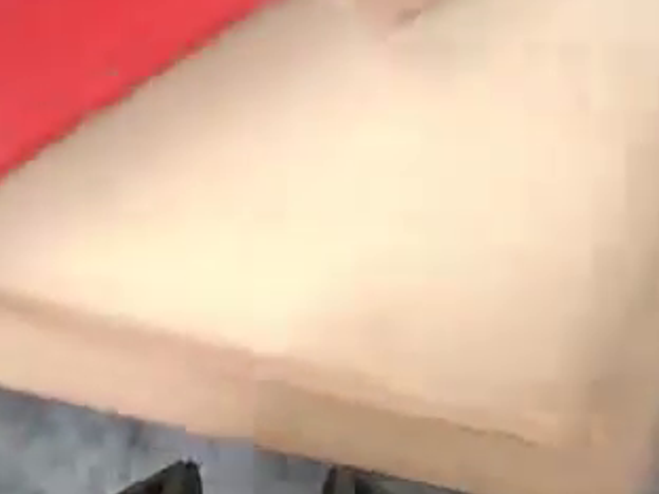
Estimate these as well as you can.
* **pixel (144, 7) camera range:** 124 mm
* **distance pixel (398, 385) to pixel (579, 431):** 26 mm
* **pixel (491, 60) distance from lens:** 132 mm
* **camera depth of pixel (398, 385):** 138 mm
